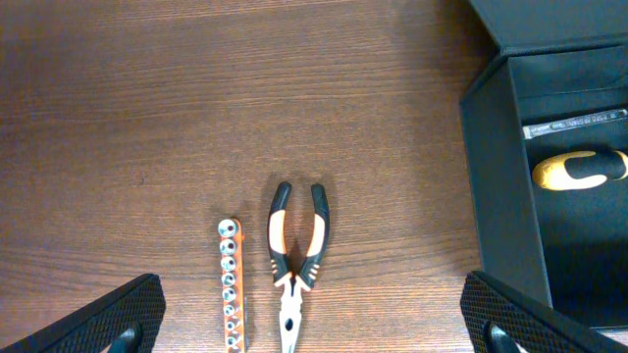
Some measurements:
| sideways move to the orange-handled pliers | left by 12 mm |
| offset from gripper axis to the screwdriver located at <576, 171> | right by 208 mm; down by 33 mm |
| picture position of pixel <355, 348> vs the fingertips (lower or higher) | lower |
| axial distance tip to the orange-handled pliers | 132 mm |
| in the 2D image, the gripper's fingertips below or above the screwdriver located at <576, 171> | below |
